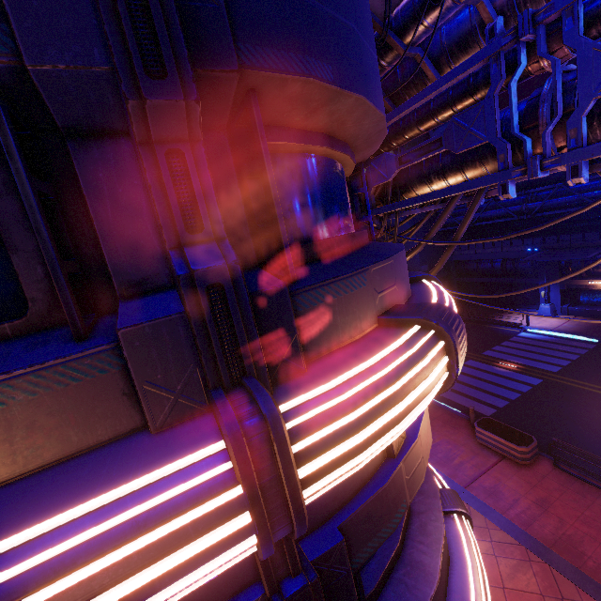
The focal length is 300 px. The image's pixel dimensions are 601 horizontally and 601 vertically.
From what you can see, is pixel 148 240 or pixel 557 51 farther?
pixel 557 51

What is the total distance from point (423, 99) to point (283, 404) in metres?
7.52

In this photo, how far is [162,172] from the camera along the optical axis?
6.24 feet

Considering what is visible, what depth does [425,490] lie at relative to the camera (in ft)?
18.7

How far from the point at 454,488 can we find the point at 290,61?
566 inches

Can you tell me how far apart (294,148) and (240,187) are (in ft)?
3.03

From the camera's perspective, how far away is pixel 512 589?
831 centimetres

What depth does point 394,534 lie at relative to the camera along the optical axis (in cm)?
472

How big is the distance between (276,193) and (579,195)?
27641 mm

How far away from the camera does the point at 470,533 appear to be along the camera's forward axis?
5496 millimetres

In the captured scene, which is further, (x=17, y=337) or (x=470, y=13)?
(x=470, y=13)

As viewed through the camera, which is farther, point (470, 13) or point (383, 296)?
point (470, 13)

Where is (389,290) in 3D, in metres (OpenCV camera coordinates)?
(1.01, -0.11, 3.42)

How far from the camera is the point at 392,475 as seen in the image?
3.40m

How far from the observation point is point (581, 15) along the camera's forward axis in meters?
4.30

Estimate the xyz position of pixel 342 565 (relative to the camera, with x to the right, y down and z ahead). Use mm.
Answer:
(392, 2492, 2822)

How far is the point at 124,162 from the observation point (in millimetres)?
2299

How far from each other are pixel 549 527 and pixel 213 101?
1435 cm

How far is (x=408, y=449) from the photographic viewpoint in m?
3.72

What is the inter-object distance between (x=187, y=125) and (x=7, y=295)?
1910 millimetres

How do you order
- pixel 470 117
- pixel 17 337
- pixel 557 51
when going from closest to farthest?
pixel 17 337 < pixel 557 51 < pixel 470 117

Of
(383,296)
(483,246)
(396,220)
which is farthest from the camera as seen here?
(483,246)

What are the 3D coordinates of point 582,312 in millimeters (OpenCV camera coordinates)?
(22464, 934, 23922)
